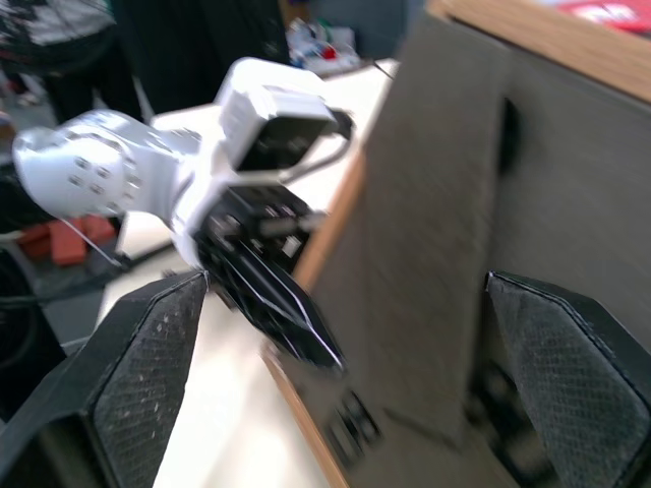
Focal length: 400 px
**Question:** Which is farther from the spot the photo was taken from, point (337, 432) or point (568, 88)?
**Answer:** Point (337, 432) is deeper.

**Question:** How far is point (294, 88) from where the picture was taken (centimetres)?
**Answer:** Looks like 18.2cm.

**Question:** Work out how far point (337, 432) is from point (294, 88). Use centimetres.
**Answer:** Just about 15.5cm.

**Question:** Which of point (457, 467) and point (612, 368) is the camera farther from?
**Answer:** Point (457, 467) is the farther one.

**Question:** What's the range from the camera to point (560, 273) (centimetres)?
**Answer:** 10.0cm or so.

